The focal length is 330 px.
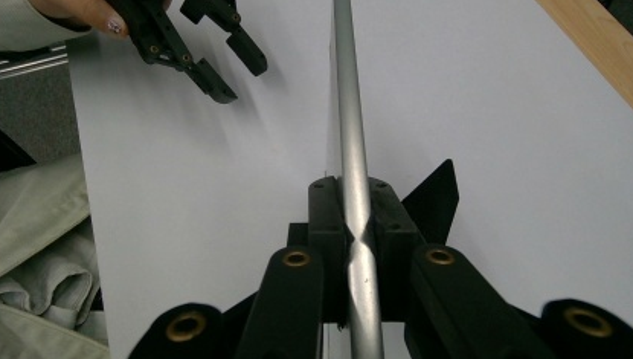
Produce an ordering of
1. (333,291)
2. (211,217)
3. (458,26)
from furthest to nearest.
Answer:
1. (458,26)
2. (211,217)
3. (333,291)

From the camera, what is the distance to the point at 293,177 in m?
0.293

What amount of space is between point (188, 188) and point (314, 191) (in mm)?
217

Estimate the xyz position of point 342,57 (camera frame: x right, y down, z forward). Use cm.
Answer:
(0.8, -4.0, 10.7)

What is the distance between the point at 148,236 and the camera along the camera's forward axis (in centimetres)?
27.3

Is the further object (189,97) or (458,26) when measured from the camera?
(458,26)

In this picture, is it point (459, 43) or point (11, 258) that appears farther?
point (459, 43)

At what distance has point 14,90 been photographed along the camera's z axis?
1.130 m

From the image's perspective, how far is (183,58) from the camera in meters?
0.249

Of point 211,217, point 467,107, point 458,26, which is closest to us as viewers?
point 211,217

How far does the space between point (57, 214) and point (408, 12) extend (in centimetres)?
42.8

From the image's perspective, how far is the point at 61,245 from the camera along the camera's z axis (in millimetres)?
327

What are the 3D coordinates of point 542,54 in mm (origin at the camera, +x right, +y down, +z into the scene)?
(240, -133, 349)

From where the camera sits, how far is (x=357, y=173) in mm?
88

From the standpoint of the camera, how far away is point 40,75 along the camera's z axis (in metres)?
1.149

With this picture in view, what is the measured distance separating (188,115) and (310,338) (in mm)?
305

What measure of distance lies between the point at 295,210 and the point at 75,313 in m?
0.220

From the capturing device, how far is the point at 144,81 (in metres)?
0.331

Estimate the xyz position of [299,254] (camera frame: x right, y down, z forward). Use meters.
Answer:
(-0.004, 0.016, 0.073)

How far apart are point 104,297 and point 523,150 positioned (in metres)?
0.379

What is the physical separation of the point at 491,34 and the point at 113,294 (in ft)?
1.442

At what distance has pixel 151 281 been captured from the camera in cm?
26.0

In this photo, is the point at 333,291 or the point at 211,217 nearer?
the point at 333,291
